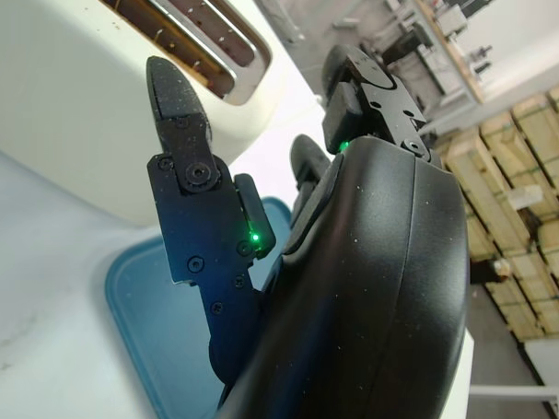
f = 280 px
Is the spot at (500, 339) nearer to the camera than the spot at (313, 122), or the other way round? Answer in a sentence. Answer: Checking the spot at (313, 122) against the spot at (500, 339), the one with less depth is the spot at (313, 122).
Does the gap between the lens and the spot at (446, 151) exceed 5 feet? Answer: yes
Of the spot at (245, 328) and the spot at (491, 330), which is a longer way from the camera? Answer in a sentence. Answer: Between the spot at (245, 328) and the spot at (491, 330), the more distant from the lens is the spot at (491, 330).
Give the depth of the spot at (516, 82) relative to the camera. Answer in a sentence. Answer: The distance between the lens and the spot at (516, 82) is 7.4 feet.
Estimate the distance that separates the spot at (323, 37) and the spot at (516, 82). Answer in a sentence. Answer: Measured in 3D, the distance from the spot at (323, 37) to the spot at (516, 82) is 5.3 feet.
What's the length of the vector from the spot at (446, 151) to the spot at (500, 339)? Answer in a sentence. Answer: The spot at (500, 339) lies at a distance from the spot at (446, 151) of about 5.7 feet.
Distance from camera to the spot at (323, 37): does it exceed 5 feet? Answer: yes
